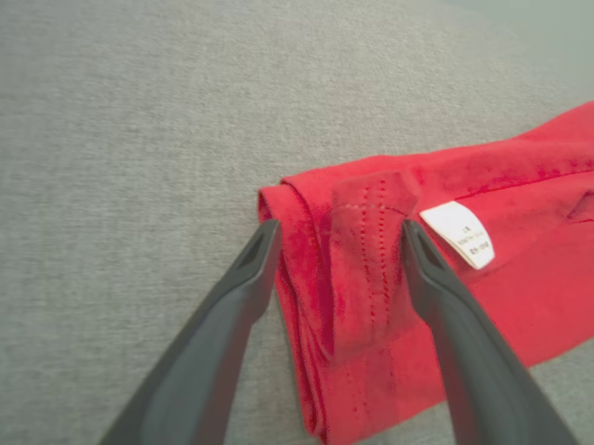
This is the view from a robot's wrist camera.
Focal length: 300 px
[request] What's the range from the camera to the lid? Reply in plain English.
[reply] This photo doesn't show any lid.
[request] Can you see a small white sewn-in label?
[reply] yep
